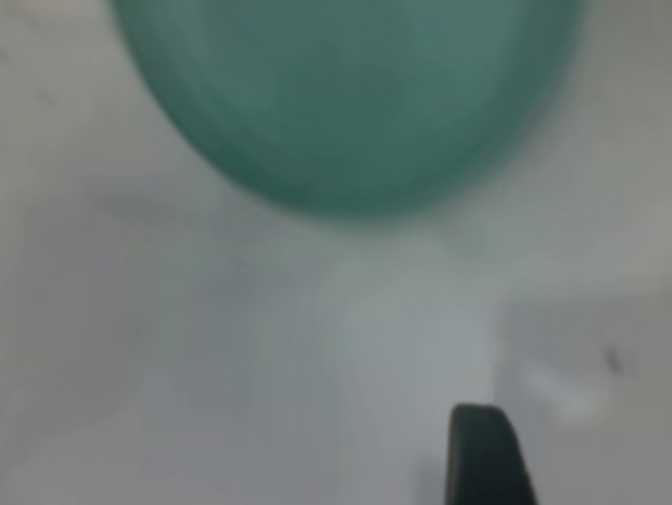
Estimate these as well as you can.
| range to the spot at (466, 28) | 12.5 inches |
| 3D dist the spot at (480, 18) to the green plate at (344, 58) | 2.1 inches |
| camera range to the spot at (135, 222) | 13.6 inches |
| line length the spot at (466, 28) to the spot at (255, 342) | 5.7 inches |
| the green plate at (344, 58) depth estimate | 12.8 inches |
